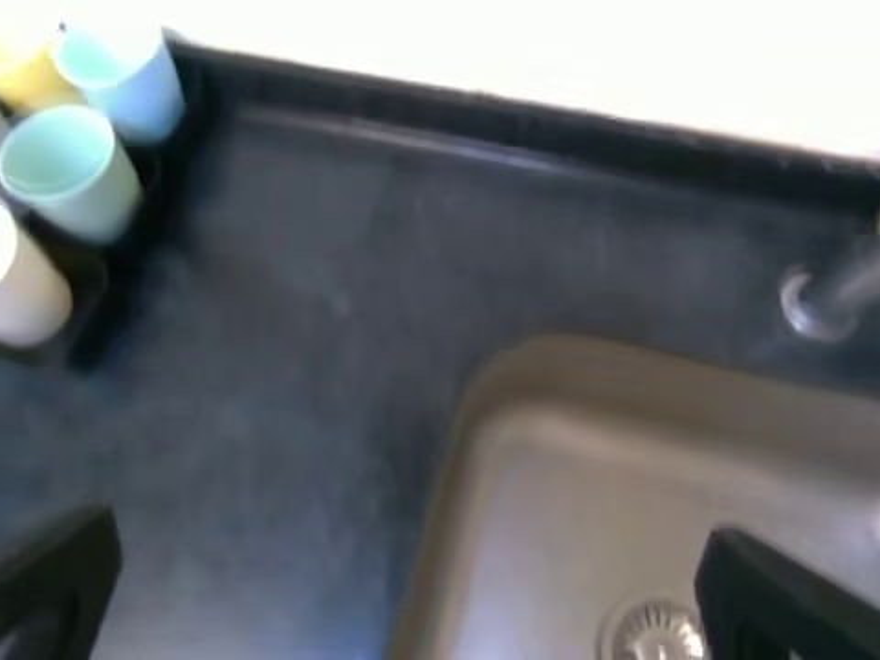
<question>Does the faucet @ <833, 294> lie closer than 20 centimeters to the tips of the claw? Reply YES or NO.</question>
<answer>NO</answer>
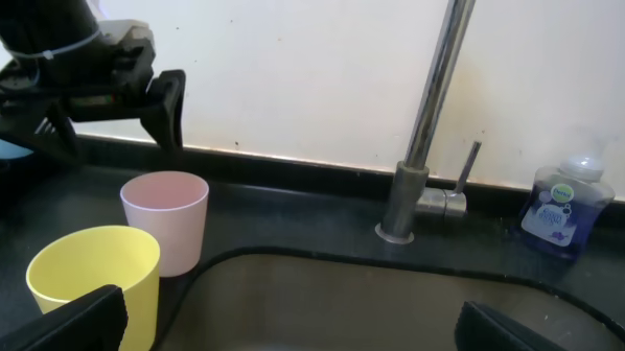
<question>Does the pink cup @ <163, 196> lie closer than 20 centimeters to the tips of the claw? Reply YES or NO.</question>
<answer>NO</answer>
